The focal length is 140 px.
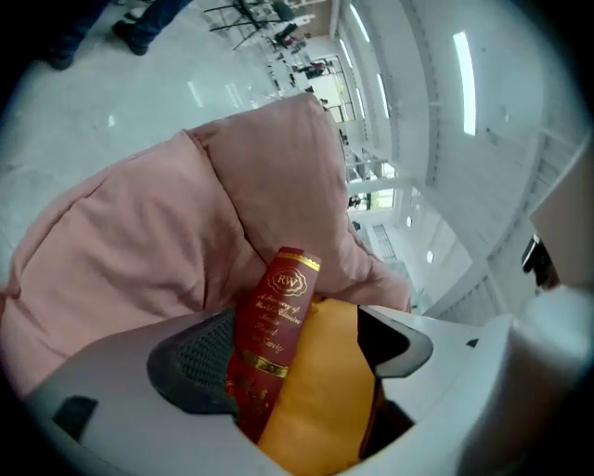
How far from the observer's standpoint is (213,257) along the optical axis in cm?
13.7

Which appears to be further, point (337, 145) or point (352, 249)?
point (352, 249)

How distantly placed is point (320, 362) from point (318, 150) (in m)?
0.30

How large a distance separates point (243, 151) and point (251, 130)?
23mm

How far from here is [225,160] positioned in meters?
0.12

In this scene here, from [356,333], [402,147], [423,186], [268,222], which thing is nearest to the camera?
[268,222]

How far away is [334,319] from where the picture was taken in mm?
243

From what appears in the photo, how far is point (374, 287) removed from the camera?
35.9 cm

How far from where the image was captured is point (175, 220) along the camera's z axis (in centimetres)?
9.7

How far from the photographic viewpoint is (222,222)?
5.43 inches

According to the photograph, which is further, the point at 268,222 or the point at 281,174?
the point at 268,222

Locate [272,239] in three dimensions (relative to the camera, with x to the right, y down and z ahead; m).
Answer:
(-0.031, 0.001, 0.175)

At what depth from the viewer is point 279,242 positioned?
180 mm

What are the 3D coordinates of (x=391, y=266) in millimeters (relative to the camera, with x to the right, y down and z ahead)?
(2643, 768, 3448)

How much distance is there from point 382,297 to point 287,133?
0.46 meters

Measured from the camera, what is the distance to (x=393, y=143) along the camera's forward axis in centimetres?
331.4

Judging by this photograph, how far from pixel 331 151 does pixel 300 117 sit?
0.05 meters
